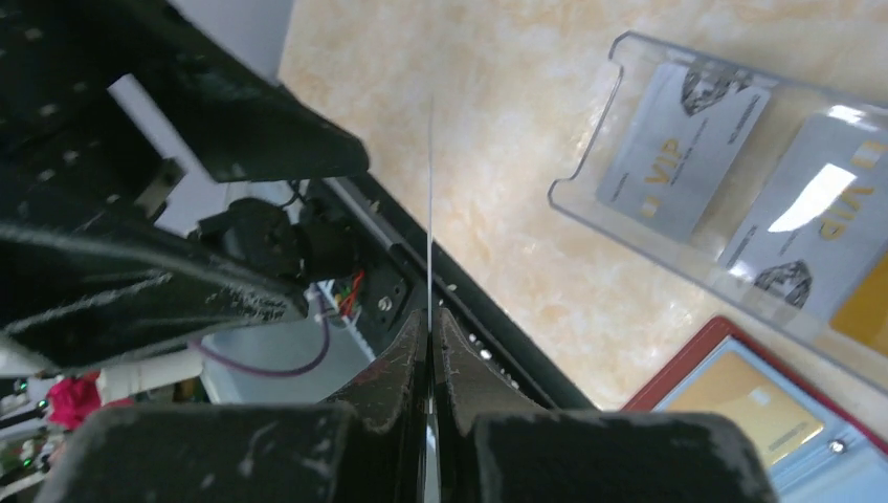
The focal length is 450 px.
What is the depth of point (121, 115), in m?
0.165
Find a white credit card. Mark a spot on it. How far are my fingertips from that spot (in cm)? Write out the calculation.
Where the fingertips would meet: pixel (432, 317), depth: about 14.9 cm
White credit card: pixel (701, 107), depth: about 24.1 cm
Ahead = object depth - fingertip depth = 24.1 - 14.9 = 9.2 cm
Right of the fingertips: about 14.2 cm
Down from the fingertips: about -10.0 cm
Straight-line distance = sqrt(ahead^2 + right^2 + down^2) = sqrt(9.2^2 + 14.2^2 + (-10.0)^2) = 19.7 cm
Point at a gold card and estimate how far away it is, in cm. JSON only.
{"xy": [732, 392], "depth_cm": 24.9}
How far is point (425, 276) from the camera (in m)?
0.431
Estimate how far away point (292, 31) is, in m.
0.542
